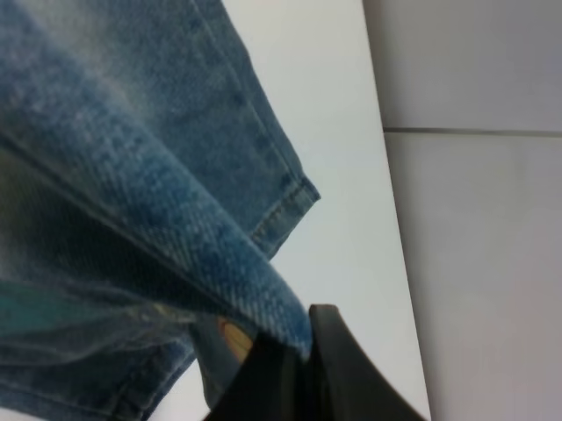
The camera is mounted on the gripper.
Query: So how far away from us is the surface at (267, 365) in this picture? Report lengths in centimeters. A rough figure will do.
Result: Its depth is about 9 centimeters.
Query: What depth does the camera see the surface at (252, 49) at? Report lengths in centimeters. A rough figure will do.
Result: Roughly 30 centimeters from the viewpoint.
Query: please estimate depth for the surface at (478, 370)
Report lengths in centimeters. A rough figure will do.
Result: The camera is 44 centimeters from the surface at (478, 370).
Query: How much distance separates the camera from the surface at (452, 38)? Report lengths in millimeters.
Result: The depth is 330 millimeters.
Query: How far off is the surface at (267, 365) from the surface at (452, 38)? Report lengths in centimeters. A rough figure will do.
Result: It's about 29 centimeters.
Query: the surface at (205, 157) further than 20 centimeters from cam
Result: Yes.
